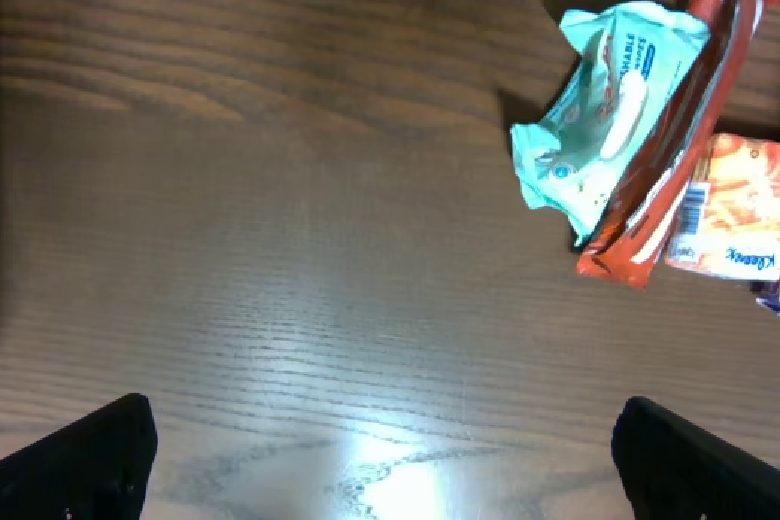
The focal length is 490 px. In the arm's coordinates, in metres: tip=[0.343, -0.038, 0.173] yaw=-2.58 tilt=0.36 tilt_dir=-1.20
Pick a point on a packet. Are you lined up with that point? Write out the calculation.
Packet: pixel (740, 200)
Going straight down, the gripper lands at: (356, 278)
Gap right in the picture ≈ 0.199 m
Gap up in the picture ≈ 0.047 m
Picture right, in the arm's axes = (cos(yaw), sin(yaw)) = (cos(-2.58), sin(-2.58)) = (-0.846, -0.533)
Picture up, in the arm's axes = (-sin(yaw), cos(yaw)) = (0.533, -0.846)
Move = gap right × picture right + gap up × picture up = 0.199 × (-0.846, -0.533) + 0.047 × (0.533, -0.846) = (-0.143, -0.146) m
Target = tip + move = (0.343, -0.038) + (-0.143, -0.146) = (0.200, -0.184) m
Length of the move = √((-0.143)² + (-0.146)²) = 0.204 m
Lined up (within 0.02 m)? 0.204 ≥ 0.02, so no
